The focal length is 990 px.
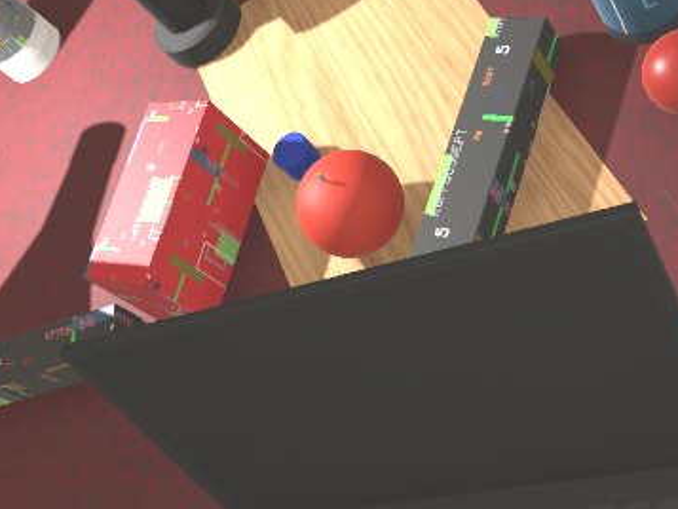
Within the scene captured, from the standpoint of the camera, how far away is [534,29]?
71.6 centimetres

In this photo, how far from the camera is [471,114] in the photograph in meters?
0.71

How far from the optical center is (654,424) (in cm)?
55.1

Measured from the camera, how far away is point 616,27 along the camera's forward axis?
0.71 m

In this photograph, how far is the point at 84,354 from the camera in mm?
573

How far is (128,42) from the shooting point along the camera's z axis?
101.8cm

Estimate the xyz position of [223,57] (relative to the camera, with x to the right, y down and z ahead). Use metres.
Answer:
(-0.111, -0.189, 0.933)

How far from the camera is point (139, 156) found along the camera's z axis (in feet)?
2.59

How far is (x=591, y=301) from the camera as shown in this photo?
48.3cm

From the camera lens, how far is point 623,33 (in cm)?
71.0

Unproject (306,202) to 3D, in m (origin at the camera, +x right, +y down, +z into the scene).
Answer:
(-0.024, -0.038, 0.714)

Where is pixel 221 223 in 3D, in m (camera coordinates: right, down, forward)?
(-0.096, -0.026, 0.801)
